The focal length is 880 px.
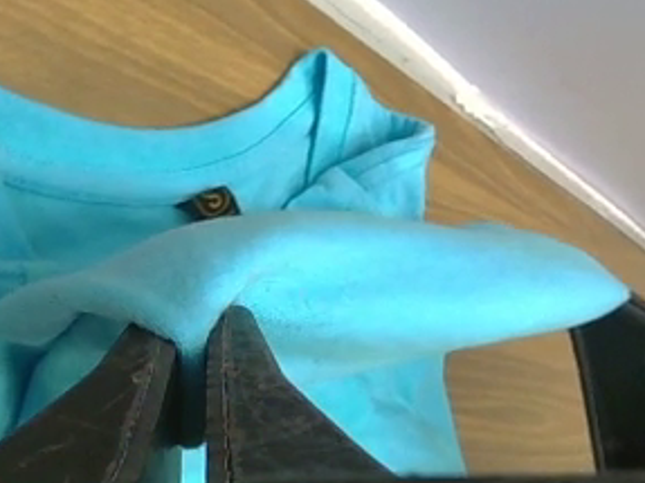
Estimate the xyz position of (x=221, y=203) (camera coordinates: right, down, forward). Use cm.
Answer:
(-3.0, -1.1, 26.0)

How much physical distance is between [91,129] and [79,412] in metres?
0.149

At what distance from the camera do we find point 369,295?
0.176m

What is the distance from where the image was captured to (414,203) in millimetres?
335

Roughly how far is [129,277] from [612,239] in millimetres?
549

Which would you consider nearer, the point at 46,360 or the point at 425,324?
the point at 46,360

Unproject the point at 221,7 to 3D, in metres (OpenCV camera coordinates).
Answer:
(-0.033, -0.077, 0.285)

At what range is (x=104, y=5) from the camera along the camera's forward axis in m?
0.242

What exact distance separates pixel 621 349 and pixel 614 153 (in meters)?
0.253

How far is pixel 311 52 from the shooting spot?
1.060 ft

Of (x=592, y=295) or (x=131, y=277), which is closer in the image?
(x=131, y=277)

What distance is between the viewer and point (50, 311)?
0.138 m

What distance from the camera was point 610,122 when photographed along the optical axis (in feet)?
1.641

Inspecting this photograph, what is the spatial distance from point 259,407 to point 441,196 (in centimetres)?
32.5

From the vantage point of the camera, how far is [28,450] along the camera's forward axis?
83mm

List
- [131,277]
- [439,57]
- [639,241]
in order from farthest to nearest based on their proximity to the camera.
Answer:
[639,241]
[439,57]
[131,277]

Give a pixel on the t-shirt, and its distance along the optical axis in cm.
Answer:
[73,234], 22.0 cm

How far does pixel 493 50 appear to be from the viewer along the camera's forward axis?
417 millimetres
